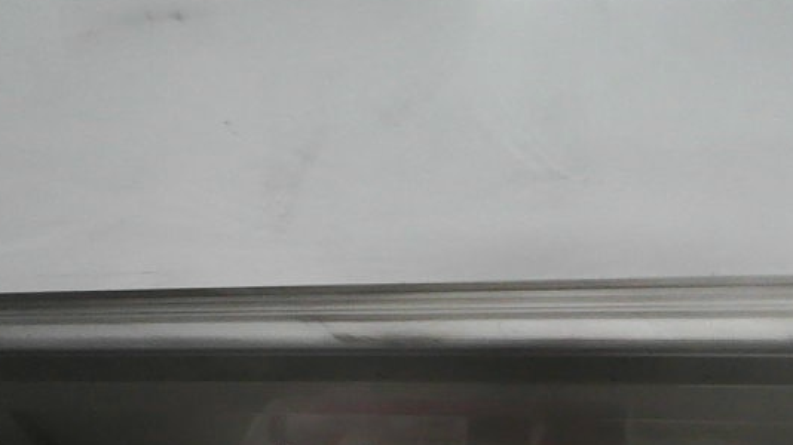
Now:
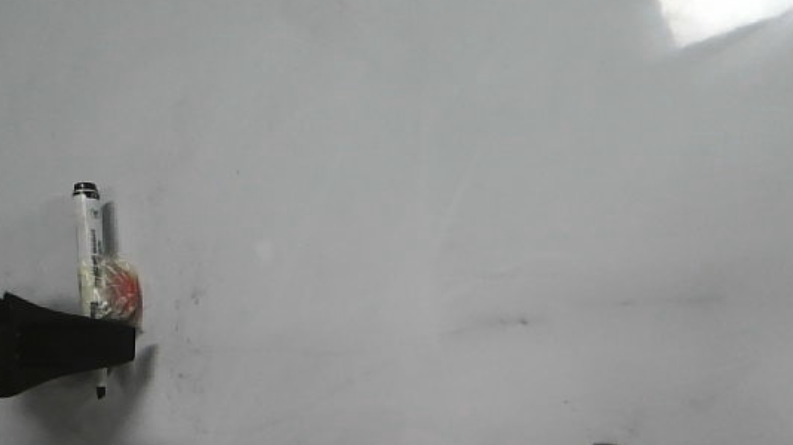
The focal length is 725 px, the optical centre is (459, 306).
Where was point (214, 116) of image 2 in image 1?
out of view
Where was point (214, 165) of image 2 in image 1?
out of view
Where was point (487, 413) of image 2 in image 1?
[122, 143]
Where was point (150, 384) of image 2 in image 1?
out of view
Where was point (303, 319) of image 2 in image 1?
out of view
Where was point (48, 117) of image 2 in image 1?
out of view
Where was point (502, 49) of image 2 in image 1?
out of view
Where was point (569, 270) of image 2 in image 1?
out of view
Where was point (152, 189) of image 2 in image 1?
out of view
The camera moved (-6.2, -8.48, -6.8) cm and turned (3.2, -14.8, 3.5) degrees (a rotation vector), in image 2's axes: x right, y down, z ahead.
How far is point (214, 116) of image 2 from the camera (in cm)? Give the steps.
In image 1: out of view, so can't triangulate
Depth ≈ 44.0 cm
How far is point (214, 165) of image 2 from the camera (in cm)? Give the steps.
In image 1: out of view, so can't triangulate
Depth ≈ 43.8 cm
